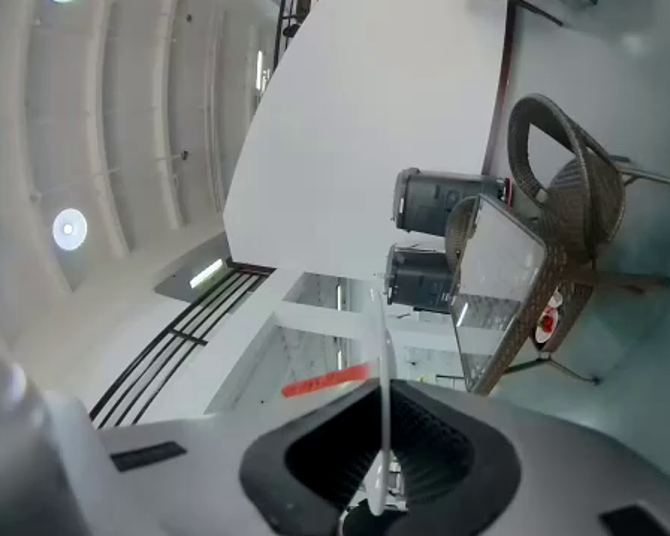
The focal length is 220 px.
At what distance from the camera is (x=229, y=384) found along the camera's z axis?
1.94m

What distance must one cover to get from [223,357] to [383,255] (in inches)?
82.56

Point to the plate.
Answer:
(386, 334)

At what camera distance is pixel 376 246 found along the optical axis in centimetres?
276.6

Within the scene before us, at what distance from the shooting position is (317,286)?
4.74m

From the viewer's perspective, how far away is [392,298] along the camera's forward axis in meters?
2.21

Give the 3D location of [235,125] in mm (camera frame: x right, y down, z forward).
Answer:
(-2744, -3646, 5349)

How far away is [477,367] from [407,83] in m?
2.54

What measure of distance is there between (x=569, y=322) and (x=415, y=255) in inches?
65.13

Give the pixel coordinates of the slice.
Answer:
(326, 382)

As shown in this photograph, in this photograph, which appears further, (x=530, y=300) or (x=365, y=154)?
(x=365, y=154)

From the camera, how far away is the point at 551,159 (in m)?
0.89

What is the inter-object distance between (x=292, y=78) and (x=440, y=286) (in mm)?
2745

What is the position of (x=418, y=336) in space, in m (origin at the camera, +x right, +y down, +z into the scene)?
(0.846, 0.725, 2.201)

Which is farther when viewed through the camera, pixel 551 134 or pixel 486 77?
pixel 486 77

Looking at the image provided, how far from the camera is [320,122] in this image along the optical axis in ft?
7.44

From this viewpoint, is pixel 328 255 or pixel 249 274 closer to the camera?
pixel 328 255

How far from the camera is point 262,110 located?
2383 mm

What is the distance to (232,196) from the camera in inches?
120.05
